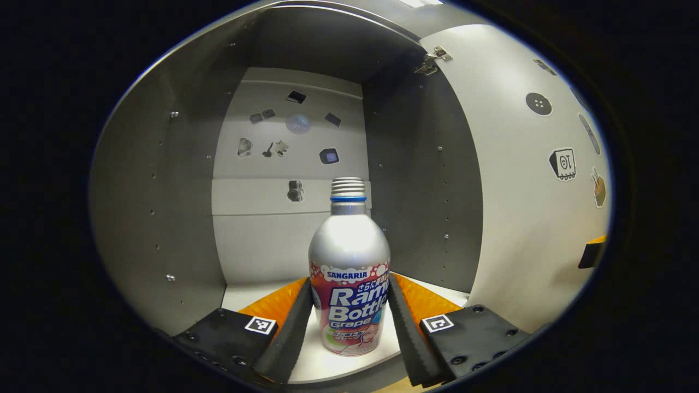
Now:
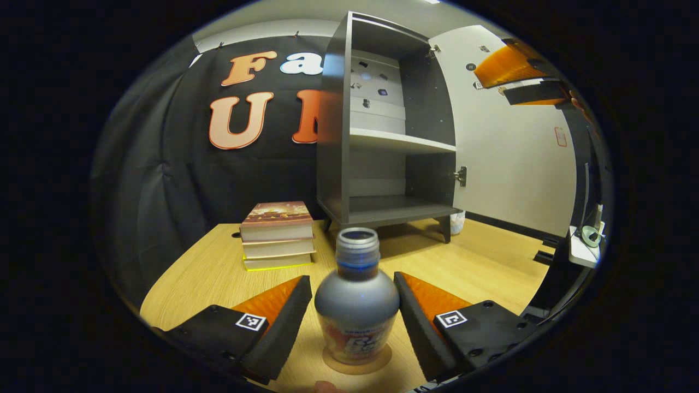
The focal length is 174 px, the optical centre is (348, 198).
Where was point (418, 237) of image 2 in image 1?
hidden
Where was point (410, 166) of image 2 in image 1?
hidden
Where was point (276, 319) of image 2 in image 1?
on the gripper
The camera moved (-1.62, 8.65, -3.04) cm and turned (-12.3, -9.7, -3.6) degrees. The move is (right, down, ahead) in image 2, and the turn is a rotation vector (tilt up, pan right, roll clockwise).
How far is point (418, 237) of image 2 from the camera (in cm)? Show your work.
Match in image 1: hidden, so can't triangulate
Depth ≈ 26.6 cm
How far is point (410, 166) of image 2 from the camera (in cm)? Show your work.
Match in image 1: hidden, so can't triangulate
Depth ≈ 30.9 cm
